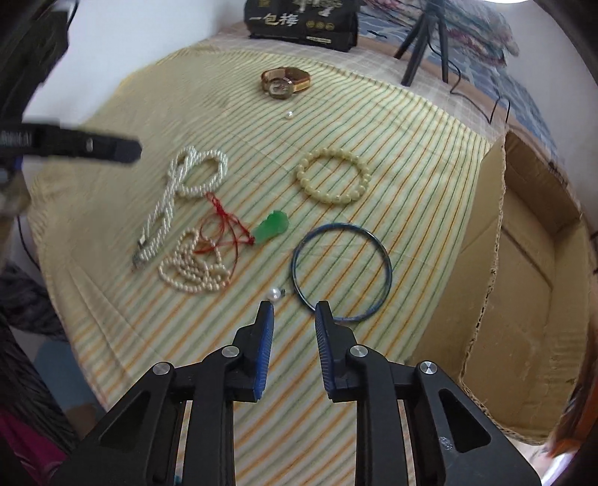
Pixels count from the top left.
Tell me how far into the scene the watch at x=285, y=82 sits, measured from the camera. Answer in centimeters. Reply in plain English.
The watch at x=285, y=82 has a depth from the camera of 23.5 centimeters.
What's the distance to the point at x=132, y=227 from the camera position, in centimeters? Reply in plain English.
The z-distance from the camera to the point at x=132, y=227 is 18.3 centimeters.
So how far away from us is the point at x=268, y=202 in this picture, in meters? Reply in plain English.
From the viewpoint of this photo, the point at x=268, y=202 is 0.186 meters away.
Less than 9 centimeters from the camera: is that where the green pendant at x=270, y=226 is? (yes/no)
No
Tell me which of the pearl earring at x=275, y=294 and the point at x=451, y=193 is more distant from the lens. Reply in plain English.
Depth comparison of the pearl earring at x=275, y=294 and the point at x=451, y=193: the farther is the point at x=451, y=193.
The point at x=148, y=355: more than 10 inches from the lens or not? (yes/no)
No
